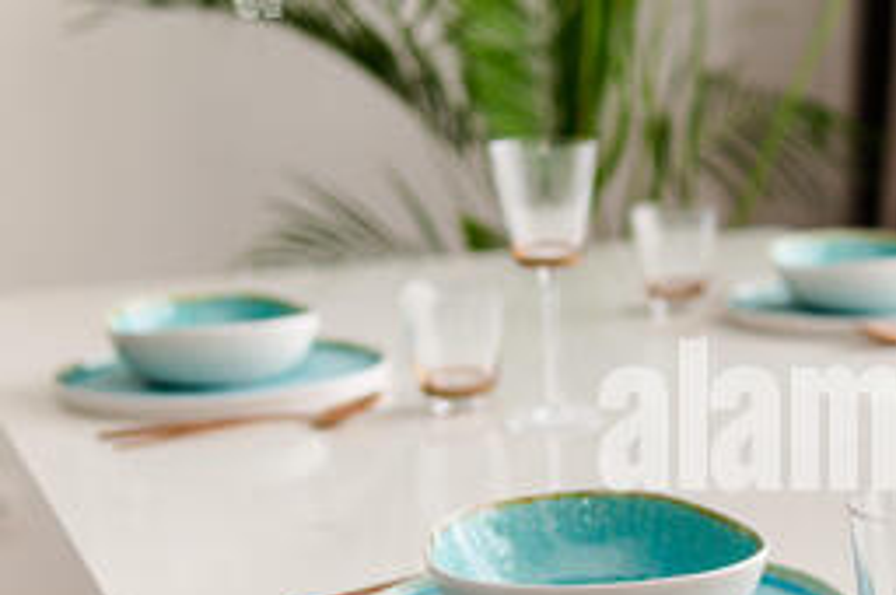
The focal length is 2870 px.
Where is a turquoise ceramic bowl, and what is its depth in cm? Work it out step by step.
Pixel: (593, 579)
Opposite edges: (428, 572), (757, 579)
Span in the image = sqrt((757 - 428)^2 + (579 - 572)^2) = 329 px
Actual span ≈ 16.9 cm
Distance from the camera = focal length * actual span / span in the image = 2870 * 16.9 / 329 = 147.4 cm
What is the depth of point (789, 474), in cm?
181.7
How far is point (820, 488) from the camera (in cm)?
178.4
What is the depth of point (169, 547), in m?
1.68
